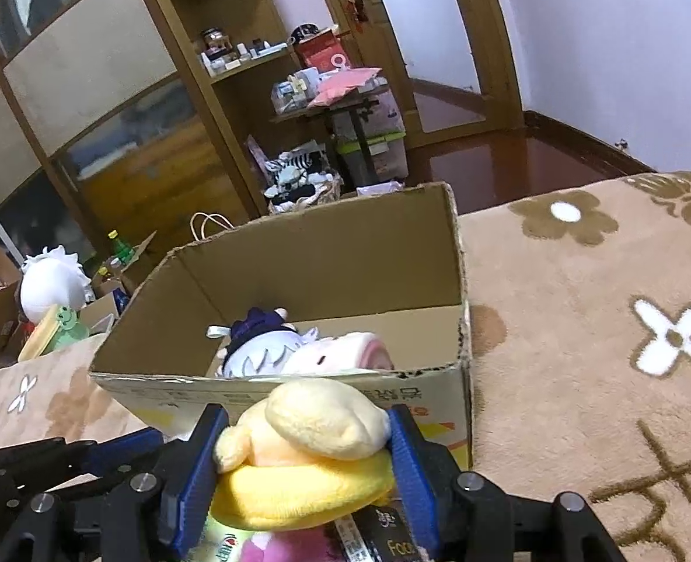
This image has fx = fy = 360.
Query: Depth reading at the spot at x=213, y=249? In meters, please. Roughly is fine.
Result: 0.29
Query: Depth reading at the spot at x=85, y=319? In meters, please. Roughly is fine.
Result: 0.82
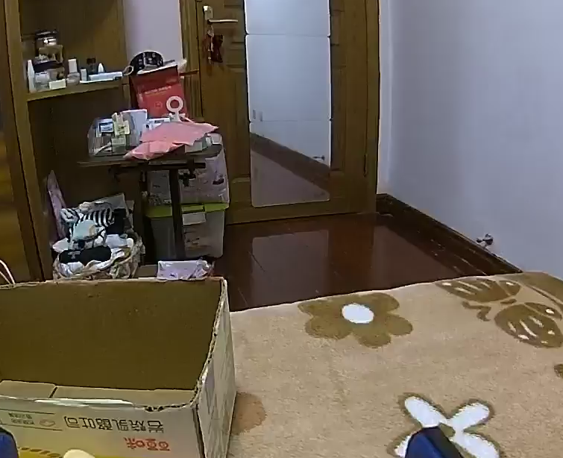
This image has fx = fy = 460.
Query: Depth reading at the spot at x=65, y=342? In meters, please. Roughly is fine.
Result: 0.36
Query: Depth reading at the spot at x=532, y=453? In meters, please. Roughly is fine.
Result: 0.28
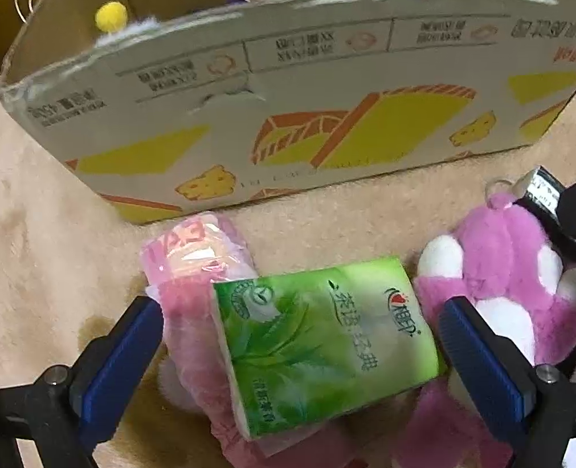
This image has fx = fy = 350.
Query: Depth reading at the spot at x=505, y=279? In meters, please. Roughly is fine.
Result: 0.11
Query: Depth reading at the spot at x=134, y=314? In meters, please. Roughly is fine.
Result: 0.10
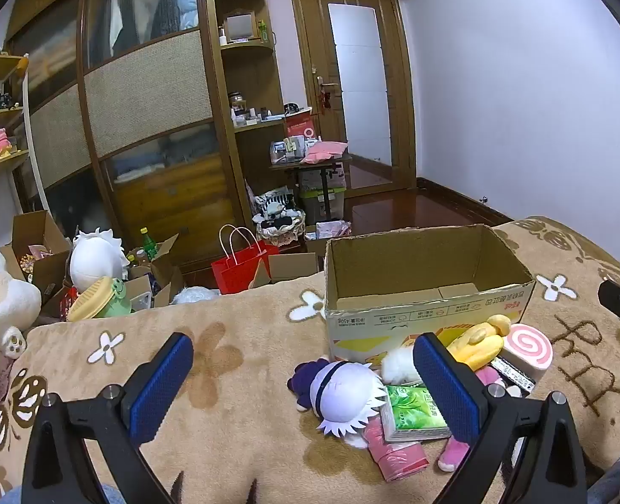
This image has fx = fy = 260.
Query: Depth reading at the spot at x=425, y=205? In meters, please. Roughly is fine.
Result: 1.89
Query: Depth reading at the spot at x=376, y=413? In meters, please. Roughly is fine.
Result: 0.21
